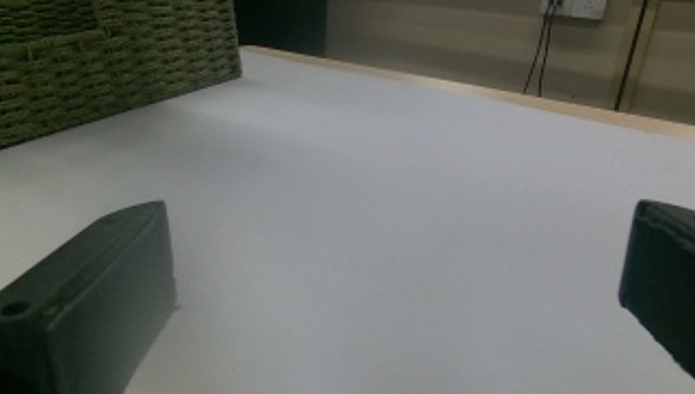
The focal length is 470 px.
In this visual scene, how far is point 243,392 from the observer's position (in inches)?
7.03

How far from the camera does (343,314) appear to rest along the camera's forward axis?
0.213m

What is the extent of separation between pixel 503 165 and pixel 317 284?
0.584 feet

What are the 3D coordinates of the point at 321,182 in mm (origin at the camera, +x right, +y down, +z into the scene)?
(-17, -10, 318)

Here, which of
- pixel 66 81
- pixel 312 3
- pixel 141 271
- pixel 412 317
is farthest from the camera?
pixel 312 3

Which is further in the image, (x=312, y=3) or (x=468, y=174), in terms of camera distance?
(x=312, y=3)

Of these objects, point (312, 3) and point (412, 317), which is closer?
point (412, 317)

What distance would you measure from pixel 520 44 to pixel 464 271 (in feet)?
4.503

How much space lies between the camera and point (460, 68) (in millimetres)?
1567

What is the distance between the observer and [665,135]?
37.9 centimetres

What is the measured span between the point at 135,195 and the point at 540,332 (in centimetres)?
25.0

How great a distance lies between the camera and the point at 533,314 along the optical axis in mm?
211

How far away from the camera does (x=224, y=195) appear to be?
304 mm

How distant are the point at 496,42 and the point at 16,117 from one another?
138.1cm

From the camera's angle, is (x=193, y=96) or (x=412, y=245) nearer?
(x=412, y=245)

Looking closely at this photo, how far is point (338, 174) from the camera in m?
0.328

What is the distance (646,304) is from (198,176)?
0.290 metres

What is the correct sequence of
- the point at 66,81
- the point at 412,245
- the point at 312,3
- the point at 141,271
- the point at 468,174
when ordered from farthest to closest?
the point at 312,3
the point at 66,81
the point at 468,174
the point at 412,245
the point at 141,271

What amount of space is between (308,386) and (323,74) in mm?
420

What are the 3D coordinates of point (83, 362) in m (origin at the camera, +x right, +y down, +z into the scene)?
(-0.035, 0.022, 0.063)

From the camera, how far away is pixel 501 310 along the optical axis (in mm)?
214

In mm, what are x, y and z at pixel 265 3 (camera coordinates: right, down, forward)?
(-246, -582, 1397)

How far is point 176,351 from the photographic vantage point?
196mm
